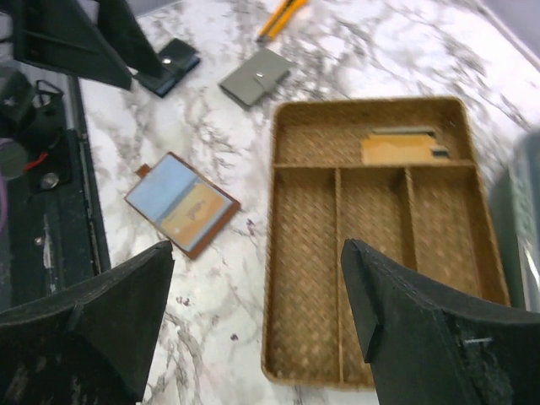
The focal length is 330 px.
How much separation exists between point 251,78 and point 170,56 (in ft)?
0.520

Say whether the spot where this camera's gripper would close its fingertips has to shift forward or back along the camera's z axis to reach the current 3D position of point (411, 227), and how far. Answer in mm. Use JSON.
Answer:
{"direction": "forward", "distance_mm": 231}

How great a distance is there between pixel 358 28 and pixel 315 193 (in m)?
0.330

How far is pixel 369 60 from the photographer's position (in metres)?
0.550

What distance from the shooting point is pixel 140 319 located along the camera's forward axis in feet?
0.373

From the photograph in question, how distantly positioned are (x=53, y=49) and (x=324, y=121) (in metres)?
0.342

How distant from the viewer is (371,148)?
47.7cm

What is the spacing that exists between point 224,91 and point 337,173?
27.4 centimetres

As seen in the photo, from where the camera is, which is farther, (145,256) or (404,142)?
(404,142)

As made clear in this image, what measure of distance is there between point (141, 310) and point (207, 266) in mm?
344

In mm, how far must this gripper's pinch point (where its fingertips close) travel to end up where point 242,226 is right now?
321

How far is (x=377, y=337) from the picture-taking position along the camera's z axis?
4.45 inches

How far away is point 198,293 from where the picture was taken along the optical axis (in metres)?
0.440

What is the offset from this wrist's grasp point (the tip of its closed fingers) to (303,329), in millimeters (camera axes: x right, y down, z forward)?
(43, 133, 254)

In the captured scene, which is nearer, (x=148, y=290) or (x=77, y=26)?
(x=148, y=290)

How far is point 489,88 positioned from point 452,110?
11.6 cm

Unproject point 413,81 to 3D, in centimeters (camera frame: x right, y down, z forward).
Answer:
(22.5, -19.7, 52.3)

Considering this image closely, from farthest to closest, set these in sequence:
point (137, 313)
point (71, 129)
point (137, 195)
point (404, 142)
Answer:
point (71, 129) → point (137, 195) → point (404, 142) → point (137, 313)

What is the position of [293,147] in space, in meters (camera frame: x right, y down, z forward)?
(0.031, -0.087, 0.502)

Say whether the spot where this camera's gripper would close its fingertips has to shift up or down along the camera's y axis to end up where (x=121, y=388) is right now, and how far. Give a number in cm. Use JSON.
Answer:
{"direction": "down", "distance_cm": 3.7}

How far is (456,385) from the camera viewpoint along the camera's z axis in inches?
2.57

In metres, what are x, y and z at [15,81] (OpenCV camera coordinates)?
(-0.367, -0.176, 0.466)

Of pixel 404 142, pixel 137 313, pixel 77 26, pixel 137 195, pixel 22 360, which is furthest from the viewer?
pixel 137 195

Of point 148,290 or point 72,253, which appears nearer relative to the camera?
point 148,290

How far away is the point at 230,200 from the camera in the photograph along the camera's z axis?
1.565 ft

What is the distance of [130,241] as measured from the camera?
1.586 ft

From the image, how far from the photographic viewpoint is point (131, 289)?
107mm
